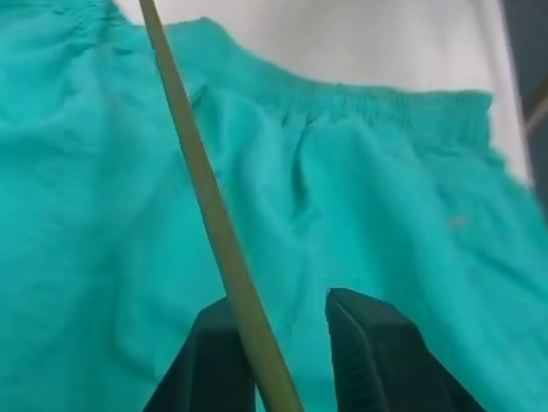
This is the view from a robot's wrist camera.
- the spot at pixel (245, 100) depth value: 0.230 metres.
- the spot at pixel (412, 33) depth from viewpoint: 0.335 metres.
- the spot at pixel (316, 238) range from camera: 0.202 metres.
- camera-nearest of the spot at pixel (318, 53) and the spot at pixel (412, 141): The spot at pixel (412, 141).
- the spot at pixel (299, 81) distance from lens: 0.256 metres.
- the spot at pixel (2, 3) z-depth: 0.237 metres.
